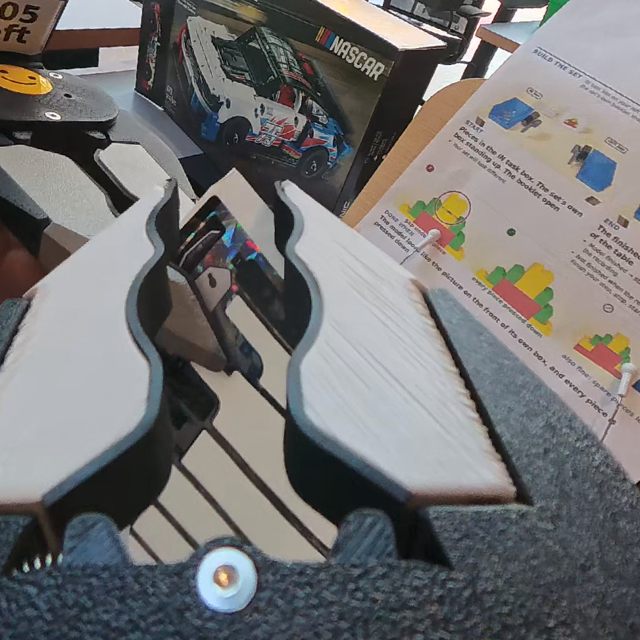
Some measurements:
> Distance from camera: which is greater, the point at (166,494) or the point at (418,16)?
The point at (418,16).
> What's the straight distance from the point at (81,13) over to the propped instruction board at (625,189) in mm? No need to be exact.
818 mm.
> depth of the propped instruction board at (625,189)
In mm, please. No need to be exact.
435 mm.
